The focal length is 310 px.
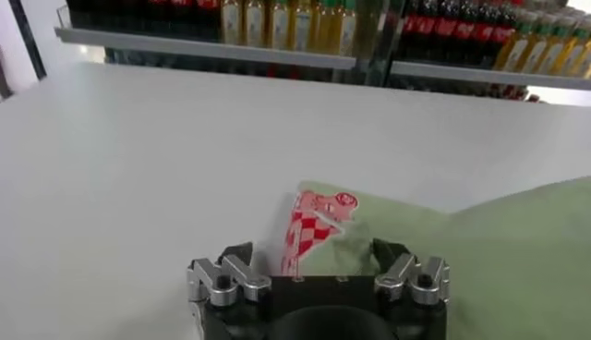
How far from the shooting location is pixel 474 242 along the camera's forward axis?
0.901ft

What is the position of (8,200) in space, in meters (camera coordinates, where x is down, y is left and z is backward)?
(0.021, 0.235, -0.248)

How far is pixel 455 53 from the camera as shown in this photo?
3.434 feet

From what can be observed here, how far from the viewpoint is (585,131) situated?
1.760 feet

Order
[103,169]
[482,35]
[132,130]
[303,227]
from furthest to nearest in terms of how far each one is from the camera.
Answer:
[482,35] → [132,130] → [103,169] → [303,227]

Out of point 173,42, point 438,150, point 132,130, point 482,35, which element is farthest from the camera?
point 482,35

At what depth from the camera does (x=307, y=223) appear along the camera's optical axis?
250 mm

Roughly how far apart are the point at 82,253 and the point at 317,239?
0.17 m

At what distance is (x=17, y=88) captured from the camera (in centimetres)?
151.9

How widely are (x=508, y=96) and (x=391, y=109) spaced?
110.8cm

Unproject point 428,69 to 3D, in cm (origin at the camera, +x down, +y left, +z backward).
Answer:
(-35.8, -45.2, -103.4)

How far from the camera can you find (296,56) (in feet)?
3.14

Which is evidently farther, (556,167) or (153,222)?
(556,167)

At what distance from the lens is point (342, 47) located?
982mm

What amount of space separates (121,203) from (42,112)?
20.7cm

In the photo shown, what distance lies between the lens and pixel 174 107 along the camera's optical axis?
411 millimetres

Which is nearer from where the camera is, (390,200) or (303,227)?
(303,227)

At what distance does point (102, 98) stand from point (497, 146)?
56.0cm

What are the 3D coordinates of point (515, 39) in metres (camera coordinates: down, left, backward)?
(-0.467, -0.759, -1.040)

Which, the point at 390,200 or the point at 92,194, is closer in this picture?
the point at 92,194

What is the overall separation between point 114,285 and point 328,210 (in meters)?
0.17

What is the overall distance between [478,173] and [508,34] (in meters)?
0.94

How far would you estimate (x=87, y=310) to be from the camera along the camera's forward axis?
18.8cm
